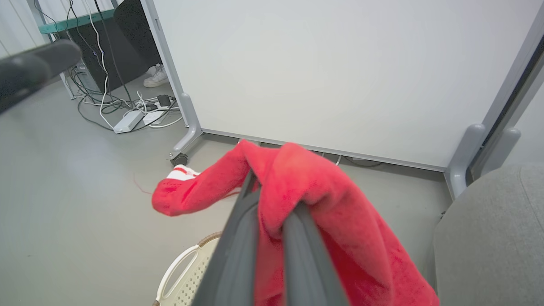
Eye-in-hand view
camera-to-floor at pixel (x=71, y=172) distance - 93.1 centimeters.
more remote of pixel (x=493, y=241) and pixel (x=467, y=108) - Pixel (x=467, y=108).
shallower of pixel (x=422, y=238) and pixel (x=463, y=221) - Pixel (x=463, y=221).
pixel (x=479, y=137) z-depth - 56.4 centimeters.
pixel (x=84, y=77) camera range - 143.3 centimeters.
